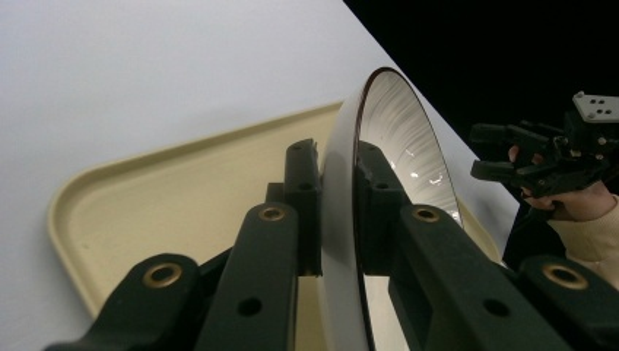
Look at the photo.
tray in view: Yes.
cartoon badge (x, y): Not found.
